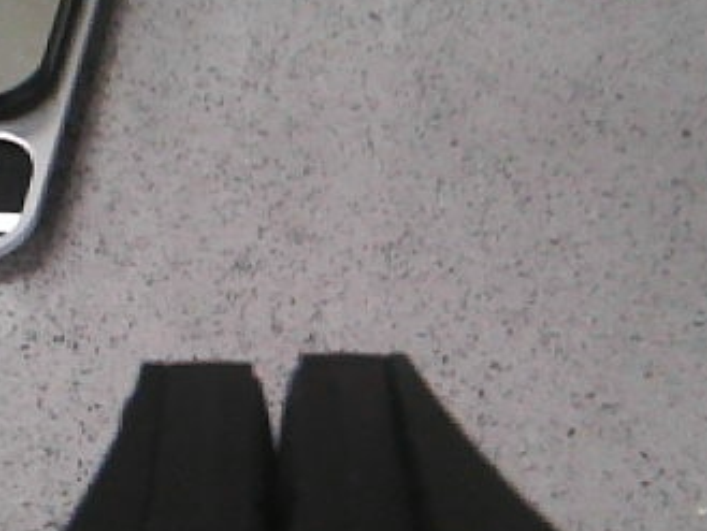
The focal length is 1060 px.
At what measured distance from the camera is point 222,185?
372 millimetres

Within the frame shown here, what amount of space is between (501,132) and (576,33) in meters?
0.064

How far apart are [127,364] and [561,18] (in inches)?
8.92

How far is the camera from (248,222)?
364 mm

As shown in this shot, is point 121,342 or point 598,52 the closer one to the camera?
point 121,342

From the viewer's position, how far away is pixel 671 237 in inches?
14.53

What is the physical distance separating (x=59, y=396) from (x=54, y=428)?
11mm

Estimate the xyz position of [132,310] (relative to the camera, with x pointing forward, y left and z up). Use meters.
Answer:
(0.341, 0.072, -0.015)

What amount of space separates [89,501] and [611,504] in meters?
0.250

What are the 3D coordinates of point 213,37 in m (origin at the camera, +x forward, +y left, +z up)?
(0.417, 0.056, 0.091)

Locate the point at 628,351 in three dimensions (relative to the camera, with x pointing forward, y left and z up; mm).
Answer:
(342, -84, -26)

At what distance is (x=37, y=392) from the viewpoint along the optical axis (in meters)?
0.324

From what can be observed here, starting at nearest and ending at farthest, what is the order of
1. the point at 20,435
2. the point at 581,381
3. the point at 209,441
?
the point at 209,441
the point at 20,435
the point at 581,381

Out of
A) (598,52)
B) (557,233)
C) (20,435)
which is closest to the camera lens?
(20,435)

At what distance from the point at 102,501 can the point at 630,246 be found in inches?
11.92

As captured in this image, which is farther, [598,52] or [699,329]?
[598,52]

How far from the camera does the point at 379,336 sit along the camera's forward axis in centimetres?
34.1

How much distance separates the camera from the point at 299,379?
0.352 feet

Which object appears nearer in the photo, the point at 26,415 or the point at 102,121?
the point at 26,415

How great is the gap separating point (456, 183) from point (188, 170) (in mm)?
96

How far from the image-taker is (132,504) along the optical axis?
0.086 m

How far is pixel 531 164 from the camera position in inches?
15.15

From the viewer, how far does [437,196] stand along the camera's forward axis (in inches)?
14.75
